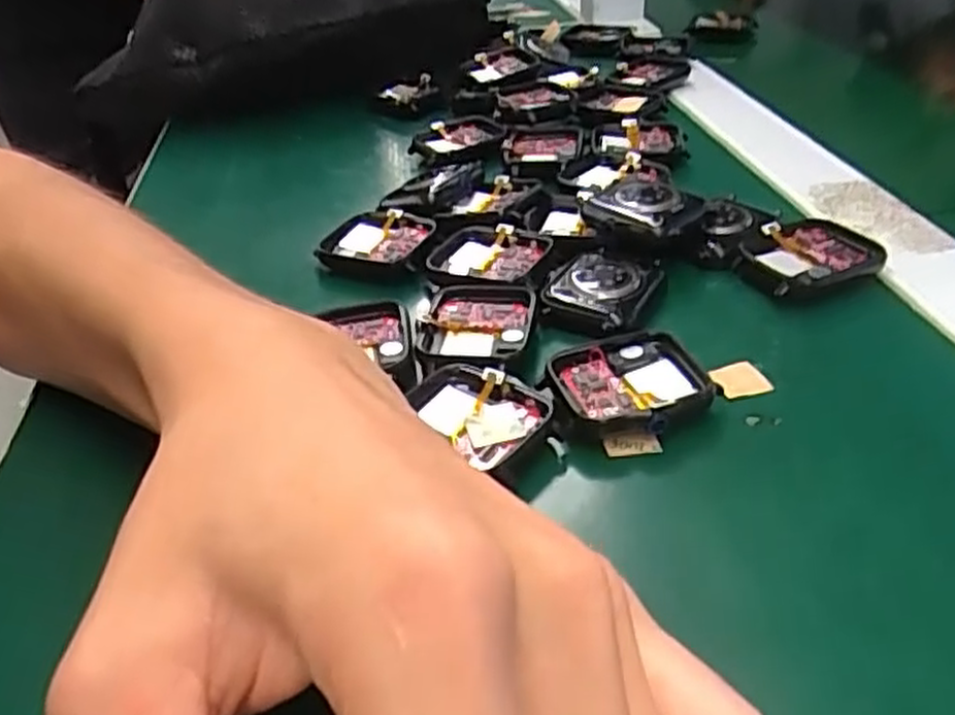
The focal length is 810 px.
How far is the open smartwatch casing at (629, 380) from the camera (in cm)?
23.9
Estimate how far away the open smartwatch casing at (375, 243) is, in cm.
32.8
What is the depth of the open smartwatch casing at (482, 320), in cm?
27.4
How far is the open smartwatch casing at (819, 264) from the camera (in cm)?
29.0
